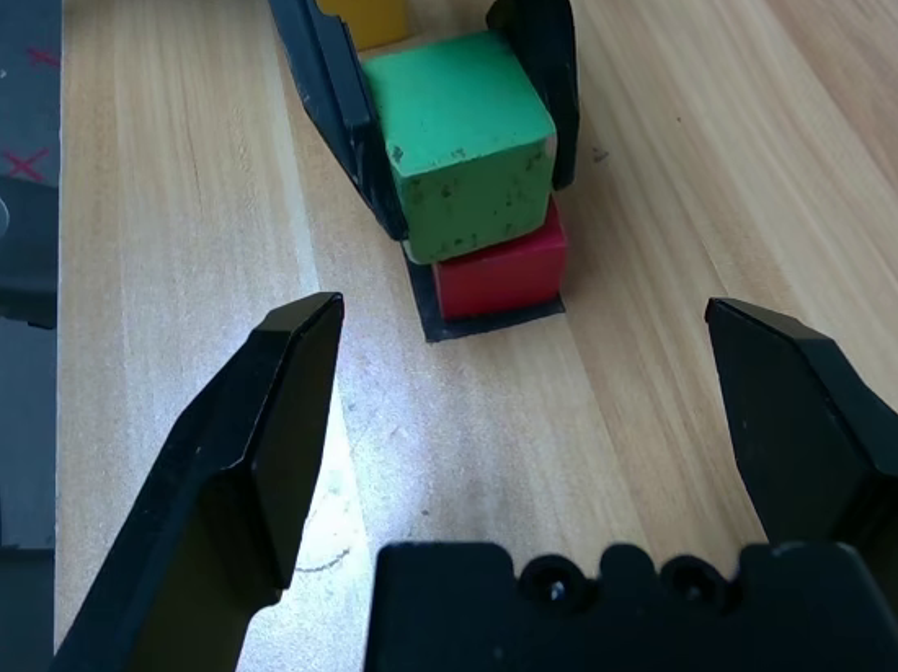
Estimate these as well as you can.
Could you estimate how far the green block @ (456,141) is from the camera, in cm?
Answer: 16.2 cm
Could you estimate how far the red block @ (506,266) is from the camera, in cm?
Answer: 20.2 cm
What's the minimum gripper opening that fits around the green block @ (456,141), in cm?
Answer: 4.2 cm
